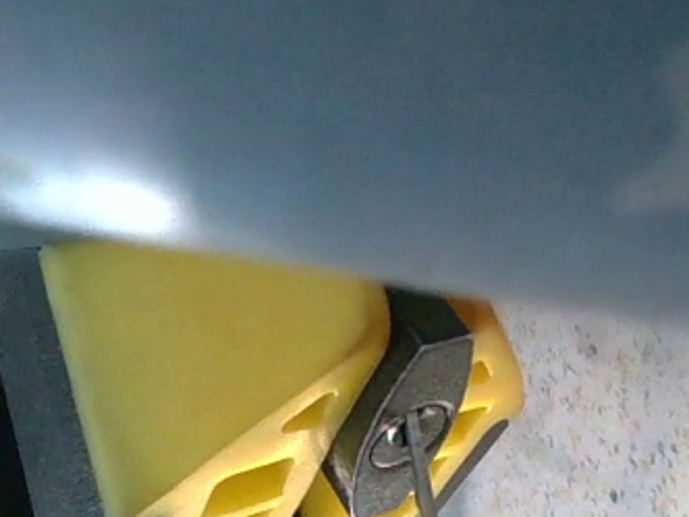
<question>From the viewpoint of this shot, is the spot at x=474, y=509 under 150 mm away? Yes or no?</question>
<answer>no</answer>
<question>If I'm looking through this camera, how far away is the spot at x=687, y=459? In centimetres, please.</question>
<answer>About 15.1 cm from the camera.</answer>
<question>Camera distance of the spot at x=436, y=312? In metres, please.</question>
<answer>The depth is 0.088 m.</answer>
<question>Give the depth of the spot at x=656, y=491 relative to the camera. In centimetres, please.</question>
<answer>Estimated at 16.4 cm.</answer>
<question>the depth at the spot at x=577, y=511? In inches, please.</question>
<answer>About 8.3 in.</answer>
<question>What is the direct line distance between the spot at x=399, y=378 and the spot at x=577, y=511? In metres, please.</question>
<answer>approx 0.146 m</answer>
